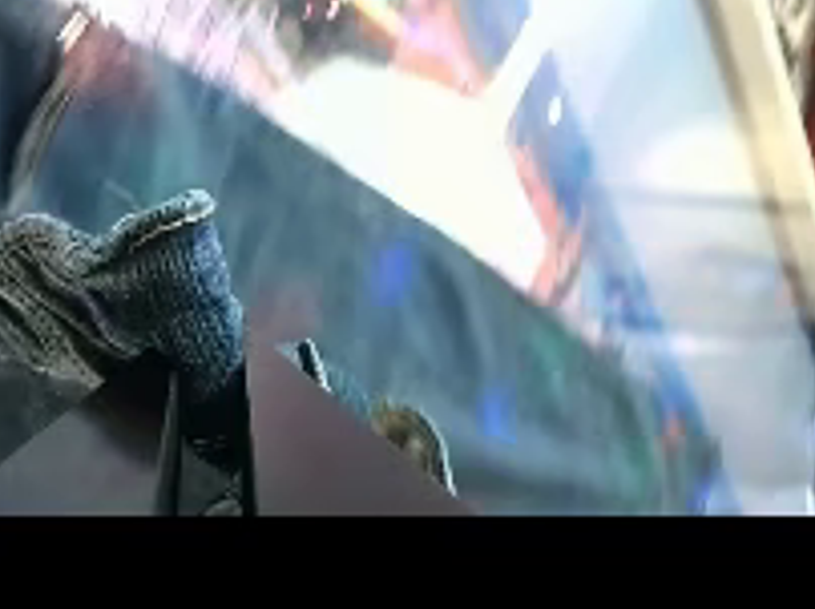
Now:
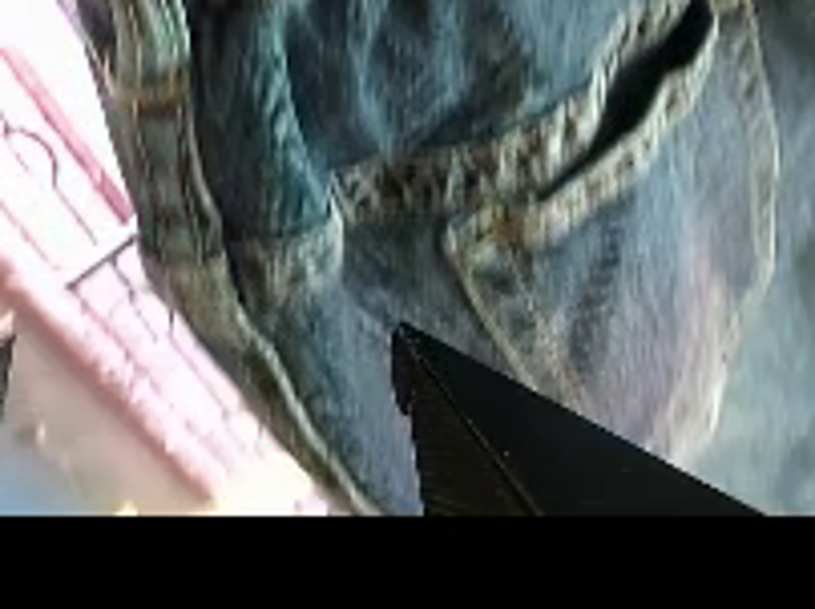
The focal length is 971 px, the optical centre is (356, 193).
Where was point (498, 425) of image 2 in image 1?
on the gripper
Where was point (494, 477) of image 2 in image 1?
on the gripper
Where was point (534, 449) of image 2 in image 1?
on the gripper
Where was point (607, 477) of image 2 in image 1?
on the gripper
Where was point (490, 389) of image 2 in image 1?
on the gripper
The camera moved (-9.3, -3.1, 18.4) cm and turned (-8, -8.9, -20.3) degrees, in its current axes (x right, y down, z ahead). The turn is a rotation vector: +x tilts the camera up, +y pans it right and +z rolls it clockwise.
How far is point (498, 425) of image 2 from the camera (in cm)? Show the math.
In image 1: it moves with the camera, so can't triangulate
Depth ≈ 12.4 cm
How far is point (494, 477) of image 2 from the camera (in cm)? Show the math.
In image 1: it moves with the camera, so can't triangulate
Depth ≈ 12.2 cm
